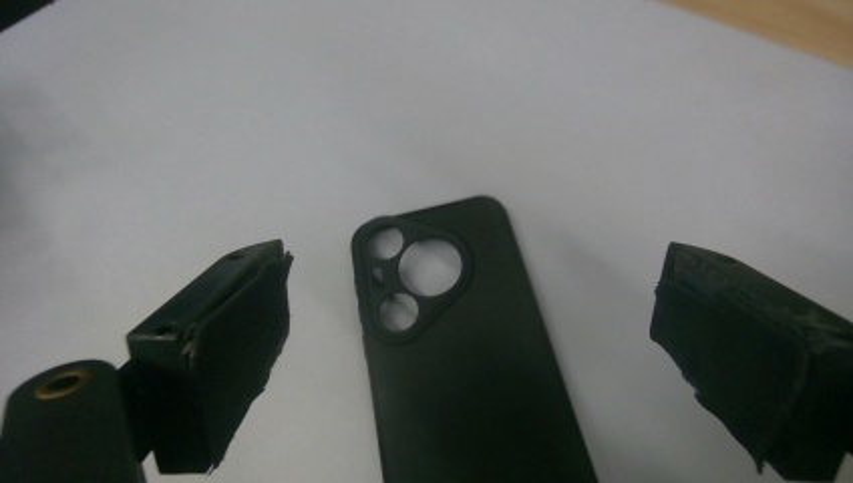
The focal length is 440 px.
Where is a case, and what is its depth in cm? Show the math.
Location: (463, 353)
Edges: (368, 364), (547, 338)
Size in the image = √((547 - 368)² + (364 - 338)²) = 181 px
Physical size ≈ 7.5 cm
Distance from the camera = focal length × physical size / size in the image = 440 × 7.5 / 181 = 18.2 cm
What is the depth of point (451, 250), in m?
0.208
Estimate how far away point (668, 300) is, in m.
0.082
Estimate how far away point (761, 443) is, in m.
0.064
